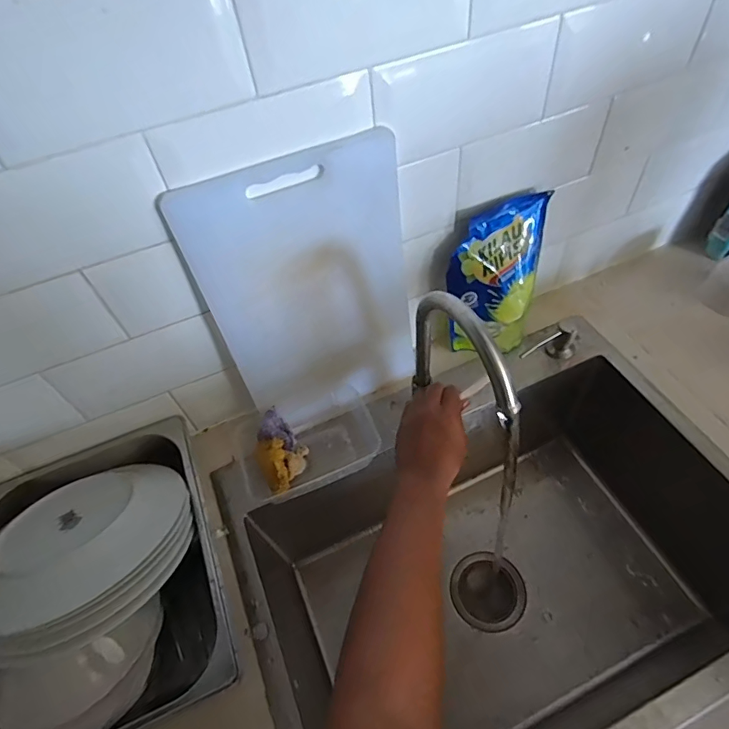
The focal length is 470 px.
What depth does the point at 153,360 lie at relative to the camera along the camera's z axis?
22.35 inches

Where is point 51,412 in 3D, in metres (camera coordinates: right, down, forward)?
(-0.390, 0.060, 0.588)

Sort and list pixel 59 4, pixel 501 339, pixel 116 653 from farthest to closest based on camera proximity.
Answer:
pixel 501 339 > pixel 116 653 > pixel 59 4

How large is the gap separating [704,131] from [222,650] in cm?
87.3

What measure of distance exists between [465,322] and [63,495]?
1.580ft

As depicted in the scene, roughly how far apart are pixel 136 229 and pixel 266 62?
0.184m

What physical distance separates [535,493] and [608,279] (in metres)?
0.381

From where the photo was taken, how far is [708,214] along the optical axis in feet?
2.601

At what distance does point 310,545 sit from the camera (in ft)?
3.052

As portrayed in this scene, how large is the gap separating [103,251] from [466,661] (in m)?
0.686

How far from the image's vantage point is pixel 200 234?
1.474 feet

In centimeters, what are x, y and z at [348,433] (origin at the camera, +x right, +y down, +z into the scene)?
(-2.2, 9.5, 65.1)

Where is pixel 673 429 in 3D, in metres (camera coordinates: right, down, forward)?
(0.402, 0.085, 0.615)

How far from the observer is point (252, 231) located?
1.541 feet

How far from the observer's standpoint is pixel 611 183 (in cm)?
65.2

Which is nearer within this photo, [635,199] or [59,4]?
[59,4]

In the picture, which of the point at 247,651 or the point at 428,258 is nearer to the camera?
the point at 247,651

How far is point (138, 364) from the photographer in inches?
22.20

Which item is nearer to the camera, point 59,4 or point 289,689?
point 59,4

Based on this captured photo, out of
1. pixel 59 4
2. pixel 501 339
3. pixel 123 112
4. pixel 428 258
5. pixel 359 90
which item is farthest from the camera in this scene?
pixel 501 339

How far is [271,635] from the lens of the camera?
0.517 meters

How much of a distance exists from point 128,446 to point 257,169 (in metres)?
0.405

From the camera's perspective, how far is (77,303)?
0.464m
